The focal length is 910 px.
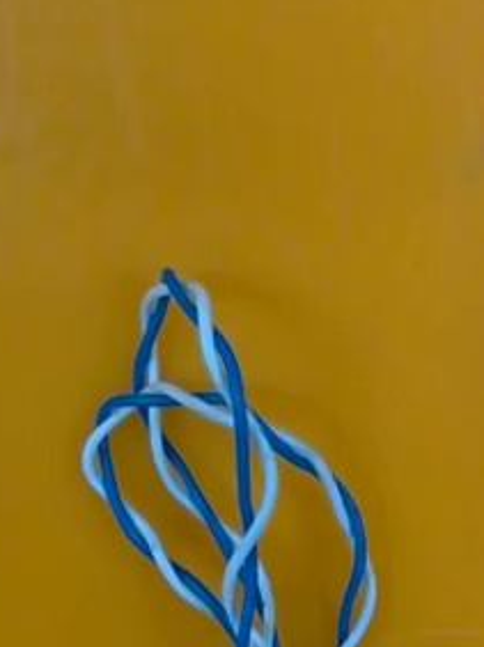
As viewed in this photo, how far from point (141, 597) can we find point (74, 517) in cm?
1.1

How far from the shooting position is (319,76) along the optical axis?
3.45 inches

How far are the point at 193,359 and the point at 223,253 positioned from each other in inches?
0.43

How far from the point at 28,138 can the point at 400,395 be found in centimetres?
4.4

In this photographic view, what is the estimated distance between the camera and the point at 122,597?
9.5cm

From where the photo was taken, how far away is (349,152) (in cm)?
8.8

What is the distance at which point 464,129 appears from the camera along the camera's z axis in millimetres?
88

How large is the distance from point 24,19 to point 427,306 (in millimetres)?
47

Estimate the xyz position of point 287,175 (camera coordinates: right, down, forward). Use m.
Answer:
(0.004, -0.014, 0.089)

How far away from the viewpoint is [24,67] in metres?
0.088

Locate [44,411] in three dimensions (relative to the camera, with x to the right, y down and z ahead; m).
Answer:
(-0.020, 0.009, 0.092)

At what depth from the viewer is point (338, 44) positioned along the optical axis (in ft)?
0.286

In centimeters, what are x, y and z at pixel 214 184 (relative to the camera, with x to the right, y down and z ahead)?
(-0.3, -1.3, 8.9)

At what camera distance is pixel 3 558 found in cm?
9.5

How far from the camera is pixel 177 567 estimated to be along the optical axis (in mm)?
92

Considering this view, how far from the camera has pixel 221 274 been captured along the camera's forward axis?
0.090 m
